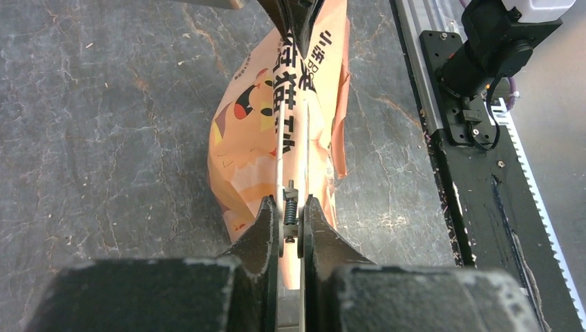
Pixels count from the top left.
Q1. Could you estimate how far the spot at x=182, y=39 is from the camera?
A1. Approx. 402 millimetres

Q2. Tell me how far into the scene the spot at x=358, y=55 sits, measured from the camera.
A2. Approx. 444 millimetres

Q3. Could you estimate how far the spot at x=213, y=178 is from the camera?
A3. Approx. 273 millimetres

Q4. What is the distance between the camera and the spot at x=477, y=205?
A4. Approx. 382 millimetres

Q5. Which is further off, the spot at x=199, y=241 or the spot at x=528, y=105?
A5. The spot at x=528, y=105

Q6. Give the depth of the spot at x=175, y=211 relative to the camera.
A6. Approx. 319 millimetres

